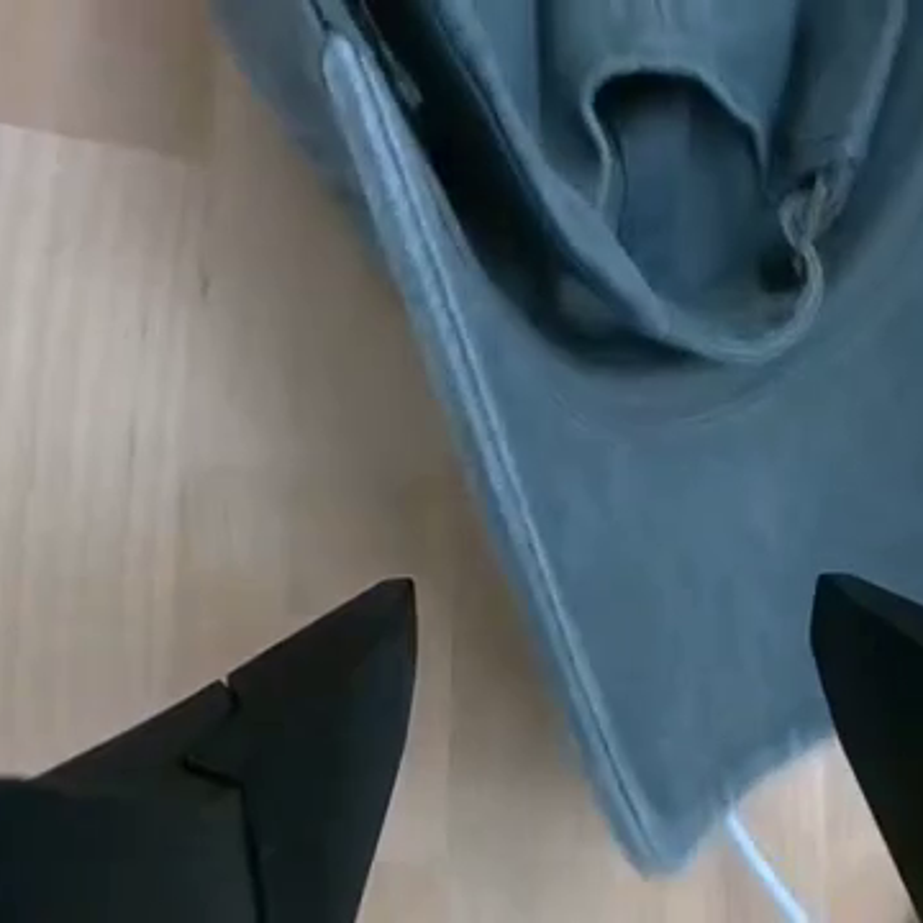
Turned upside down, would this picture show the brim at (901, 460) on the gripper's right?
No.
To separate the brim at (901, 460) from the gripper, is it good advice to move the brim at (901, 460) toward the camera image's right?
Yes.
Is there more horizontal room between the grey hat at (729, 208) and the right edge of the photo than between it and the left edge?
No.
